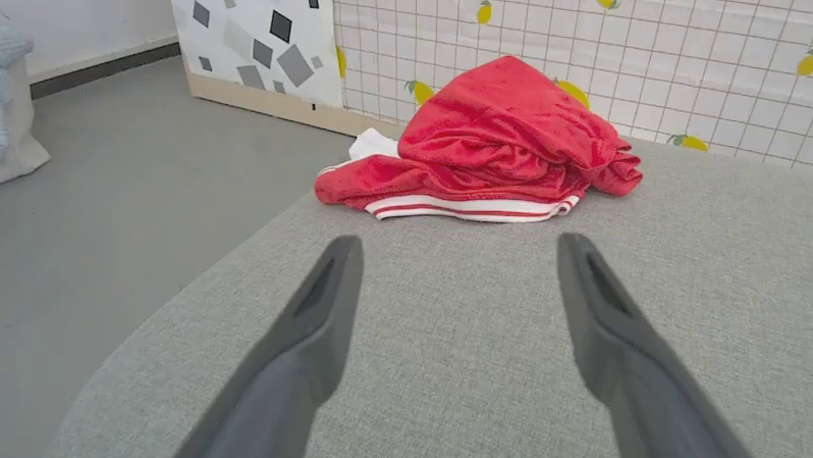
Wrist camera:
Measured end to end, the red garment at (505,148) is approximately 228 millimeters.
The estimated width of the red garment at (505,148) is 113 millimeters.
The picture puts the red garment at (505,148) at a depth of 353 millimeters.
